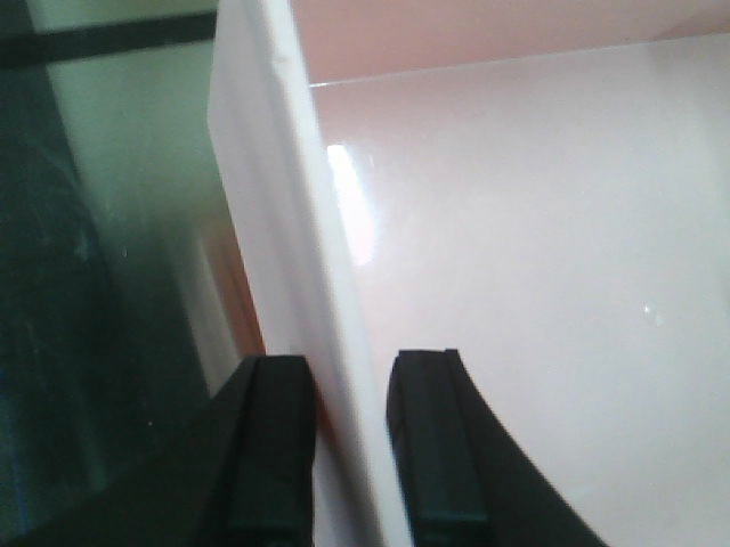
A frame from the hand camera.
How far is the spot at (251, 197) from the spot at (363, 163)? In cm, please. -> ~8 centimeters
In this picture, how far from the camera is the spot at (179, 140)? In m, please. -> ~0.25 meters
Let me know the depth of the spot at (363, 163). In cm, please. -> ~21 centimeters
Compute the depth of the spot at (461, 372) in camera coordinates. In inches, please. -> ~4 inches
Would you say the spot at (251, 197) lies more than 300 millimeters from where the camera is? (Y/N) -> N
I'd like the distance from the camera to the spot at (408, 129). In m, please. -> ~0.22 meters
